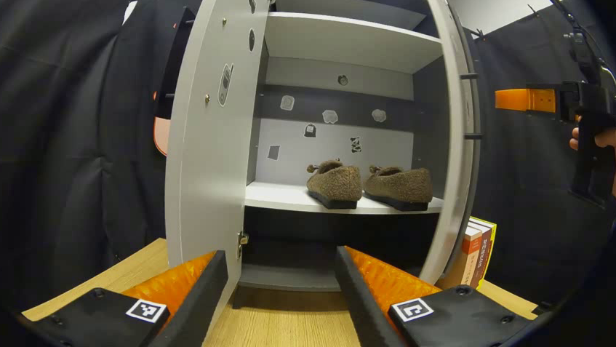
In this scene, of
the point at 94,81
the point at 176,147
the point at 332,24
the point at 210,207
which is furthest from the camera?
the point at 94,81

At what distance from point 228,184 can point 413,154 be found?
1.977ft

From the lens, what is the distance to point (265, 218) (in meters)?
0.705

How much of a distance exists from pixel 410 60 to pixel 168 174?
677 mm

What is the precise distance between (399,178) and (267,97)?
1.507 ft

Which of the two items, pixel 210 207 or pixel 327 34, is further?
pixel 327 34

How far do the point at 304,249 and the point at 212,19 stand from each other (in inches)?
26.27

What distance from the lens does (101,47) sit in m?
0.550

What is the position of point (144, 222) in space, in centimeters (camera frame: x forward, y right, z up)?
(92.7, -79.3, -31.0)

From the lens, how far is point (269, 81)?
2.080 feet

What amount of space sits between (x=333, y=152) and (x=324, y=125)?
0.308 ft

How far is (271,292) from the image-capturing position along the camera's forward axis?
21.91 inches

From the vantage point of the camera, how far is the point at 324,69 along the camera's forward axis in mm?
638

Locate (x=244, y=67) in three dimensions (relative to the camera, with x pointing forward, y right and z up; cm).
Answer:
(26.9, -8.3, 15.9)

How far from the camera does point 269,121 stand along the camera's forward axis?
2.145ft

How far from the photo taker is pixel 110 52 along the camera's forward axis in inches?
23.82

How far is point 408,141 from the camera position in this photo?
2.274ft

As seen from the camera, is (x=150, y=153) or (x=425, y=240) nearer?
(x=425, y=240)

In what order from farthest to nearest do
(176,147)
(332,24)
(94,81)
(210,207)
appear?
1. (94,81)
2. (332,24)
3. (210,207)
4. (176,147)

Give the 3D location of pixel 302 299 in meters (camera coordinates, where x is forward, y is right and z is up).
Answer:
(0.542, -0.002, -0.385)

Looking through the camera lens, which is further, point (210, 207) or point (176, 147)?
point (210, 207)

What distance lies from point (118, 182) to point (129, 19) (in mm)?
938

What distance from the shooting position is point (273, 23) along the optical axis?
1.377 feet
